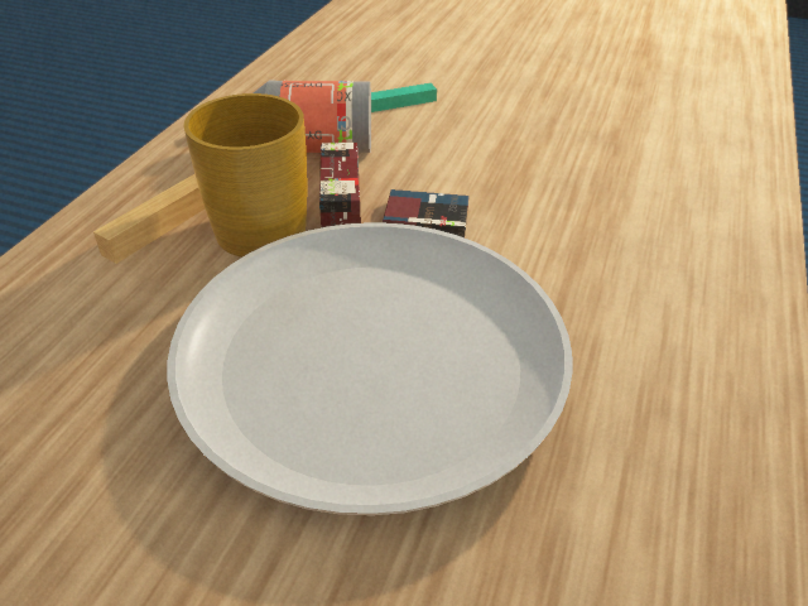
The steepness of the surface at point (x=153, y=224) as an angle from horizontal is 89 deg.
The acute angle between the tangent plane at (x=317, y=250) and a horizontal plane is 36 deg.
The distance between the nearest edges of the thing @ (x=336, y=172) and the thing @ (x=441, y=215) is 0.7 inches.
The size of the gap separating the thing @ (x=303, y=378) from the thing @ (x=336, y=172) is 0.8 inches.
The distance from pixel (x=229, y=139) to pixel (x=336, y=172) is 3.5 inches.
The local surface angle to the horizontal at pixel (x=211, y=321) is 34 deg.
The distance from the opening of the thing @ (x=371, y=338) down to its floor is 0.8 inches.
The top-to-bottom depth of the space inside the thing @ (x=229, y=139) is 3.8 inches.
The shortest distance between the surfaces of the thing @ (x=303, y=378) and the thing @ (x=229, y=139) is 0.4 inches.
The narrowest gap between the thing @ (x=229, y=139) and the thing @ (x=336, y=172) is 0.4 inches.
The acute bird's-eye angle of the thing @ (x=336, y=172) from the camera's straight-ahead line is 5 deg.
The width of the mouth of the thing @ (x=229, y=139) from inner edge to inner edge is 3.1 inches.
